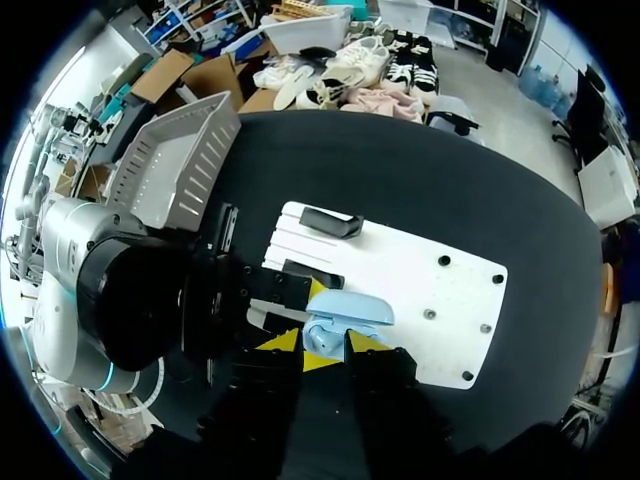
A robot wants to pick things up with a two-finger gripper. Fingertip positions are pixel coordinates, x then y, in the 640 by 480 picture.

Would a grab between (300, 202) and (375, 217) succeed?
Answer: No

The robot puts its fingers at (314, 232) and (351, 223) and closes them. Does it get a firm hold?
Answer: No

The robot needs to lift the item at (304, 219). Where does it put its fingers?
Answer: [[327, 246], [338, 210]]

